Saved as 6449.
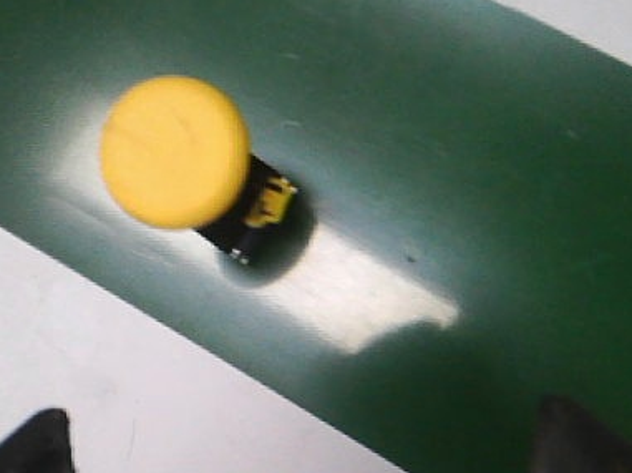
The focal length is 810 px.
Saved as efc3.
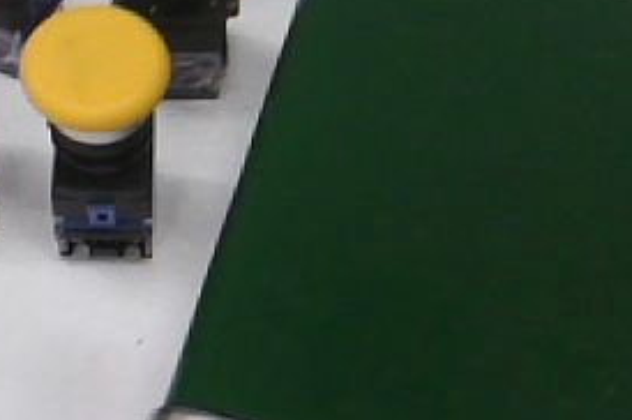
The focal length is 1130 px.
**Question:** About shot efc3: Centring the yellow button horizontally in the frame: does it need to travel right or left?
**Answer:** right

